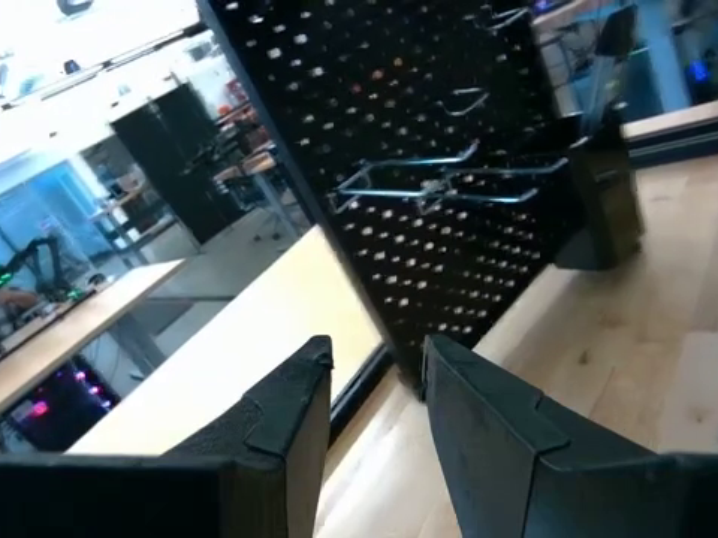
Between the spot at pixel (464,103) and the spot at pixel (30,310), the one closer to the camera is the spot at pixel (464,103).
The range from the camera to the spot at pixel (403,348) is 42 centimetres.
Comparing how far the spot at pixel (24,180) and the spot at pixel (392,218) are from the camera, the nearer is the spot at pixel (392,218).
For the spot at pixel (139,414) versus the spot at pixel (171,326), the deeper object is the spot at pixel (171,326).
